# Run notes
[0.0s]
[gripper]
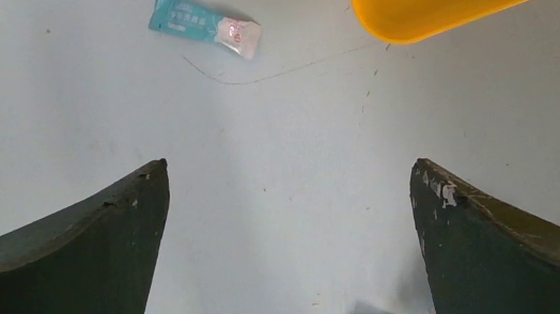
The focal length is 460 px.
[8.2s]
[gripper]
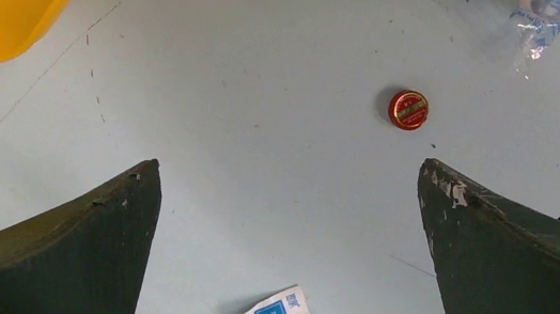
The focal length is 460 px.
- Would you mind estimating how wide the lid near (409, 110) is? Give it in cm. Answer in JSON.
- {"value_cm": 2.6}
